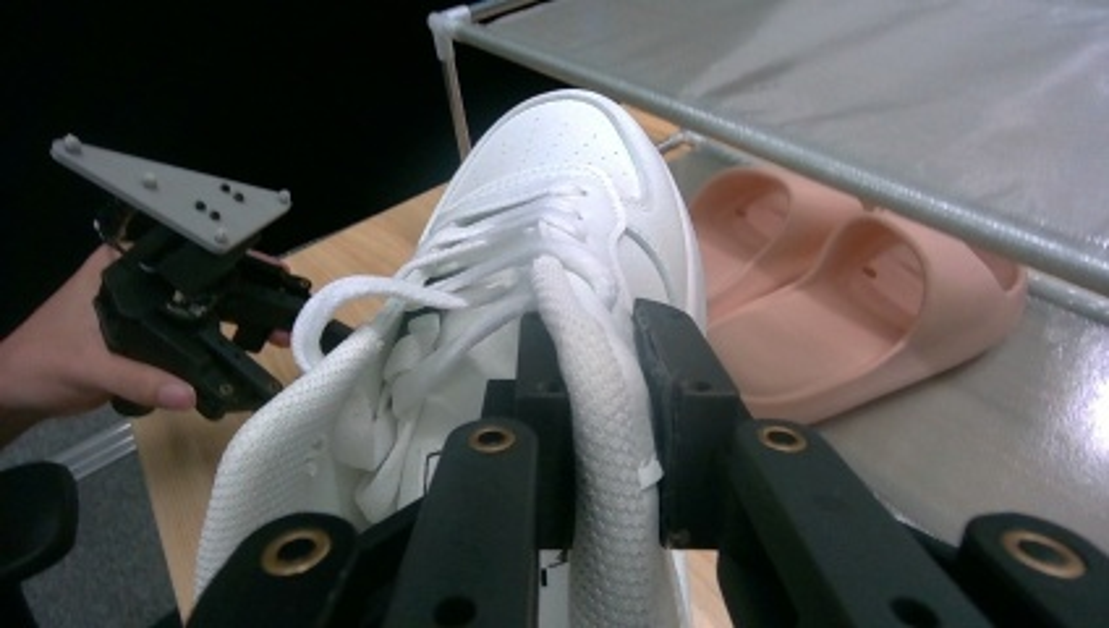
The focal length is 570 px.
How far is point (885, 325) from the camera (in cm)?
36.3
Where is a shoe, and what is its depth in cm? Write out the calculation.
Position in the image: (848, 338)
Endpoints: (831, 235), (906, 385)
Apparent size = √((906 - 831)² + (385 - 235)²) = 168 px
True size ≈ 10.8 cm
Depth = focal length · true size / apparent size = 570 · 10.8 / 168 = 36.6 cm
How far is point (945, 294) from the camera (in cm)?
32.9
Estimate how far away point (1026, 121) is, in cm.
23.4
